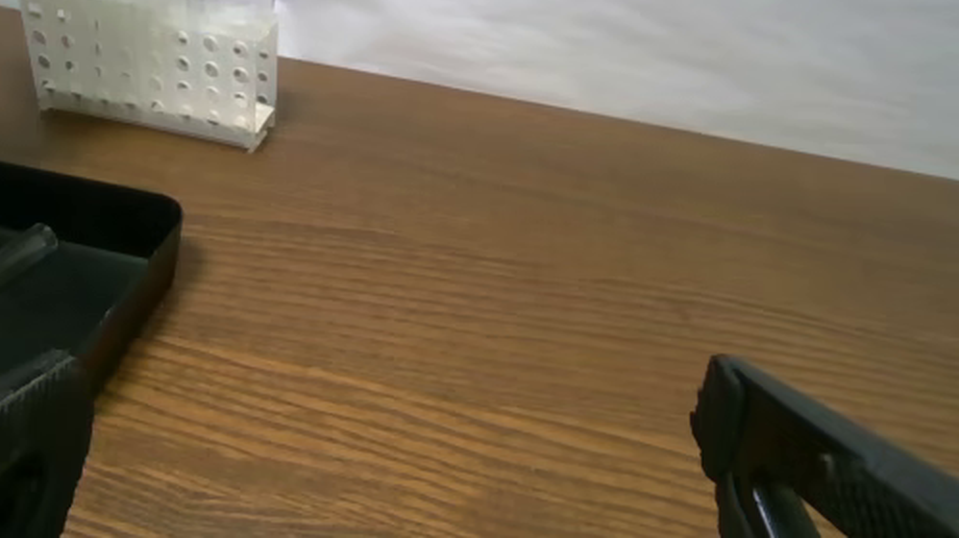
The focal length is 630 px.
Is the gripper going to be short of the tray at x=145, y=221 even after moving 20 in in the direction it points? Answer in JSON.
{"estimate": false}

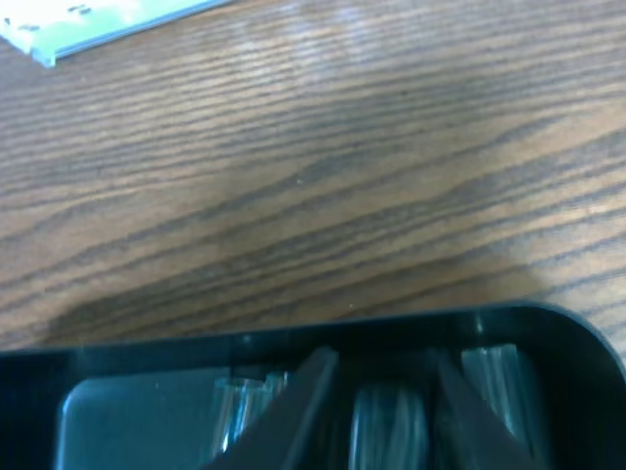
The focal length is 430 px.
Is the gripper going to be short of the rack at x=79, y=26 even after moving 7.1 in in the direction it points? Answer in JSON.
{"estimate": false}

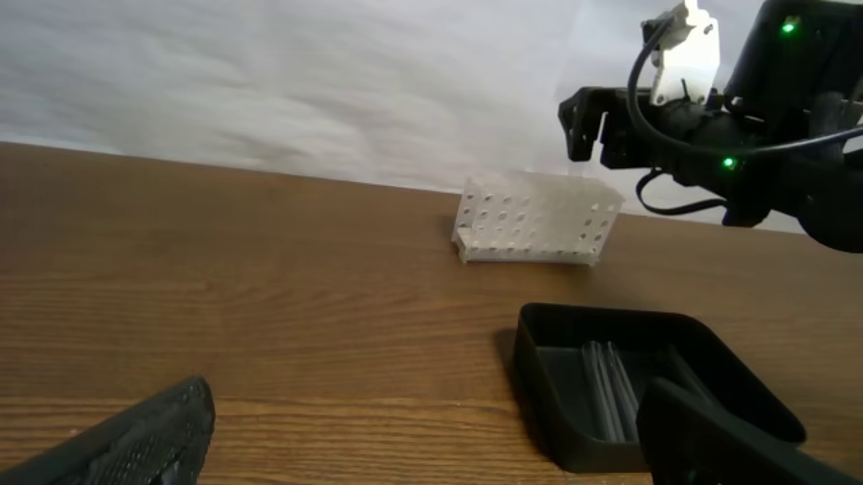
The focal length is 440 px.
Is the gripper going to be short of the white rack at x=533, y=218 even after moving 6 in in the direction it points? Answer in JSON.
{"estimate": true}

